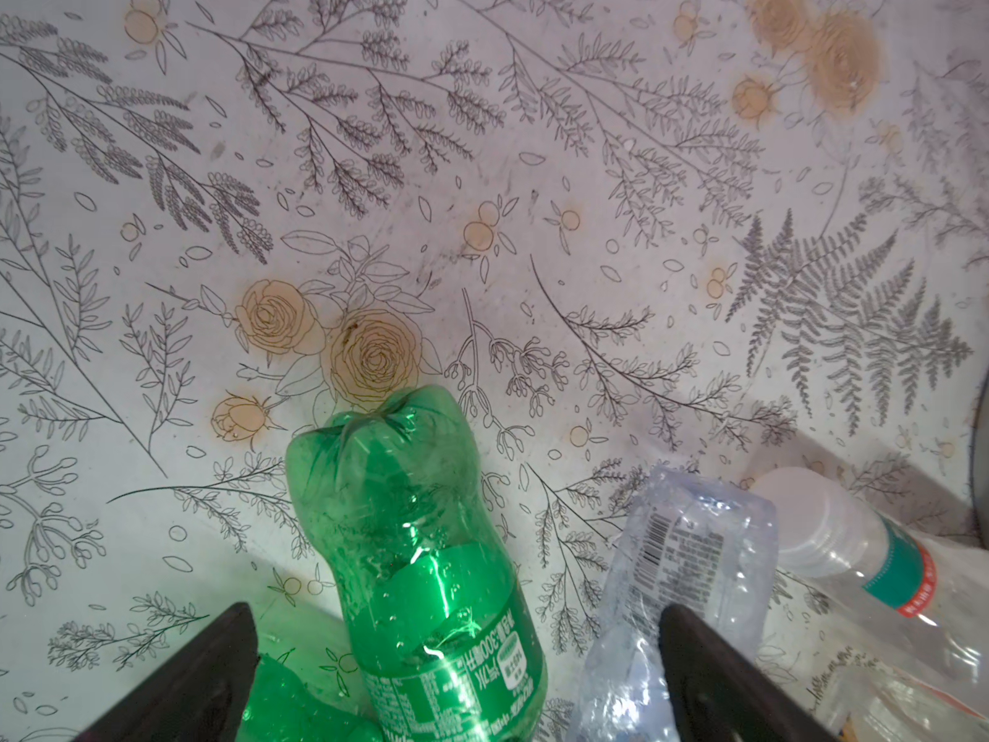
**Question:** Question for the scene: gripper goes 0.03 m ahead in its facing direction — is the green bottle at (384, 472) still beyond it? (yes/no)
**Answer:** Yes

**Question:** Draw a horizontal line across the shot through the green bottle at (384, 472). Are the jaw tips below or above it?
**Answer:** Below

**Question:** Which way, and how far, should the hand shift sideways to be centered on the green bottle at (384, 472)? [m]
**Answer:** Left by 0.024 m

